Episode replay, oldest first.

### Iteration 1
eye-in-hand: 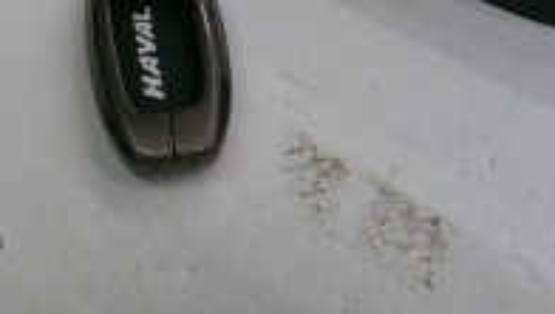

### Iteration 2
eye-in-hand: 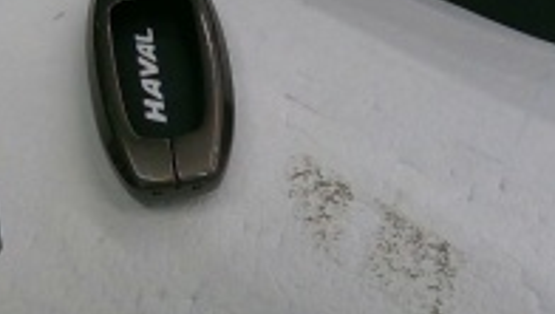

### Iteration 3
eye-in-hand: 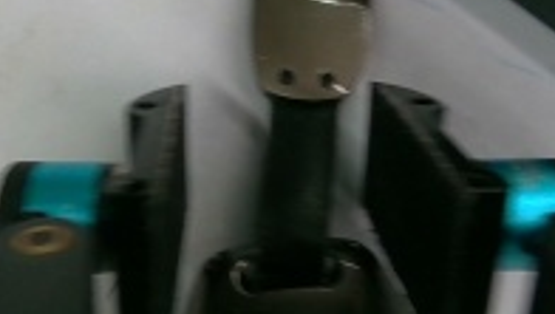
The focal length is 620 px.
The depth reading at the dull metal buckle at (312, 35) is 4.1 in.
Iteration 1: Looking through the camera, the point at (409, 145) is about 7.1 in away.
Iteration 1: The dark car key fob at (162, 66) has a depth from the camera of 6.8 in.
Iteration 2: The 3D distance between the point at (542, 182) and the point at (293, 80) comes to 3.0 in.
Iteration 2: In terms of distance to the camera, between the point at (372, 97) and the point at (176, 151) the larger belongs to the point at (372, 97).
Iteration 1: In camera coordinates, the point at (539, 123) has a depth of 7.5 in.
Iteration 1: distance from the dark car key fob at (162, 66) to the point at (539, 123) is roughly 4.4 in
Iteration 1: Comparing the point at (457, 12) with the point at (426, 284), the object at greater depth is the point at (457, 12).
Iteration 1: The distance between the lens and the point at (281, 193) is 6.6 in.
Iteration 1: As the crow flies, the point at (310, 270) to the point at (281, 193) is 0.9 in.
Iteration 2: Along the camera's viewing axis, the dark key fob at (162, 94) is 6.7 in out.
